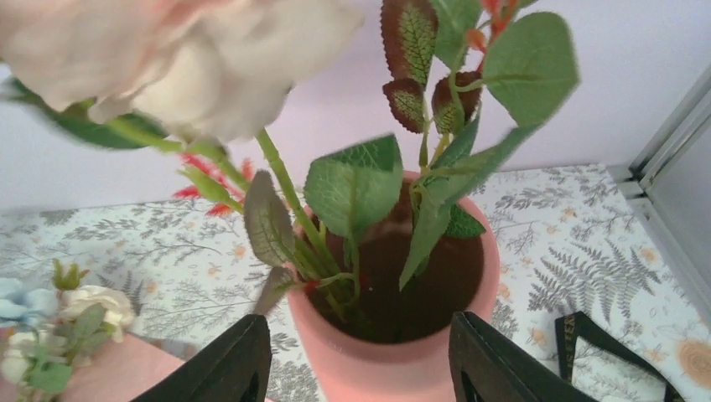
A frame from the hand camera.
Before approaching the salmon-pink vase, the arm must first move 1 millimetre right and 35 millimetres down.
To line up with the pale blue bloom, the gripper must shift left.
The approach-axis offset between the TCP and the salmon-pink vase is 16 millimetres.
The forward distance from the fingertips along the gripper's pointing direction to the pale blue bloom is 185 millimetres.
